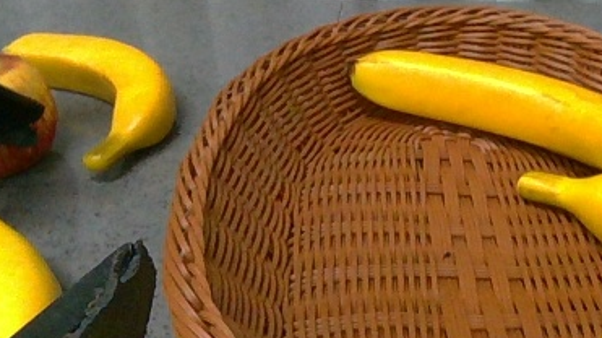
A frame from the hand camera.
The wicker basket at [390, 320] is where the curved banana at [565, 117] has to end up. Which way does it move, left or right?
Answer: left
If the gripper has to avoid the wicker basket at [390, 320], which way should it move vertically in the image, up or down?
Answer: up
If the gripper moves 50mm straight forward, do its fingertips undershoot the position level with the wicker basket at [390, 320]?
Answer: yes
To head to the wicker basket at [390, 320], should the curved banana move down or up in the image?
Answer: down
